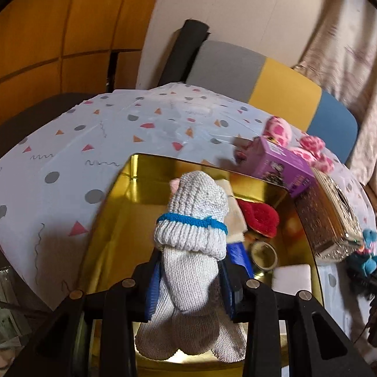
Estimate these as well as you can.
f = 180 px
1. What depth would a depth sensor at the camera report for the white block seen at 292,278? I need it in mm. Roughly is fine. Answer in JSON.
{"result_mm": 182}
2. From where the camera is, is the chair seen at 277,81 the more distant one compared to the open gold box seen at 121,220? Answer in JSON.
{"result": true}
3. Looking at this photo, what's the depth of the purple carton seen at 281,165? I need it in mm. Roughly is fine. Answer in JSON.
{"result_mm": 263}
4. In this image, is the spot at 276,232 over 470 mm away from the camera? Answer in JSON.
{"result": false}
